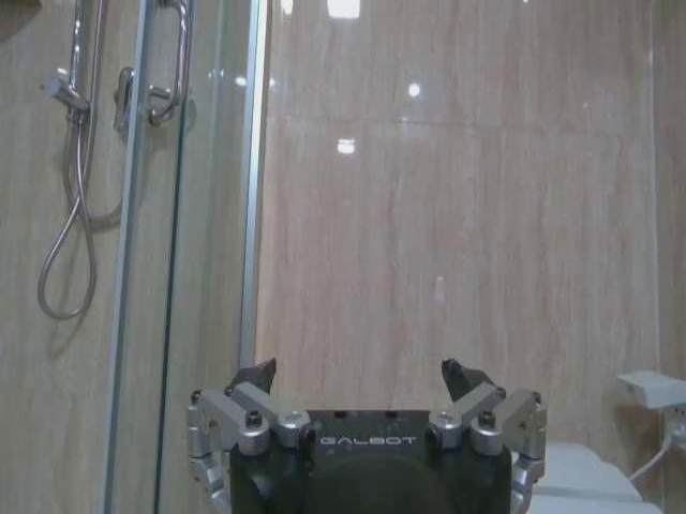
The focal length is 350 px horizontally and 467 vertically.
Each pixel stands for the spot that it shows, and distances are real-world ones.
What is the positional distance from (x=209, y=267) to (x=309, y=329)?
29.8 centimetres

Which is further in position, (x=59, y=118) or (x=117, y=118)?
(x=59, y=118)

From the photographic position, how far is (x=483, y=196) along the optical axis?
937mm

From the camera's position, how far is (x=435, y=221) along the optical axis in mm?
937

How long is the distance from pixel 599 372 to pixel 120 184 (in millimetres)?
1329

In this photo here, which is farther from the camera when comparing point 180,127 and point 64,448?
point 64,448

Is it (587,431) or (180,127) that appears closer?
(180,127)

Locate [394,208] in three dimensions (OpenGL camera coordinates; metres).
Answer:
(0.138, 0.108, -0.942)

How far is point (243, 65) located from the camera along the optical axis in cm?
89.9

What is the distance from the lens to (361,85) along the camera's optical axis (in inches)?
38.00

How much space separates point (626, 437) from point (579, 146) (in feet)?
1.919

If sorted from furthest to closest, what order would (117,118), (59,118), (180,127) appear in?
(59,118)
(117,118)
(180,127)

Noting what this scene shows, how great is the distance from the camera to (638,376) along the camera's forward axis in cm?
83.5

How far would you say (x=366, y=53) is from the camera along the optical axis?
971mm

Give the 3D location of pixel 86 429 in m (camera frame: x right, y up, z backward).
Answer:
(-0.654, -0.322, -0.881)

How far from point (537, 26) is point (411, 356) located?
775mm

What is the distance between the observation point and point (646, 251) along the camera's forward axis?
3.003 ft

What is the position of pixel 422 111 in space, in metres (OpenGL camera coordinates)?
(0.217, 0.309, -0.954)

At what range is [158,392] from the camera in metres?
0.556

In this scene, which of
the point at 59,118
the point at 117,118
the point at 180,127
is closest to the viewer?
the point at 180,127

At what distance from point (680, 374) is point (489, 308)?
463 millimetres

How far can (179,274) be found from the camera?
60.5 cm

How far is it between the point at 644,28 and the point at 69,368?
1.695 meters
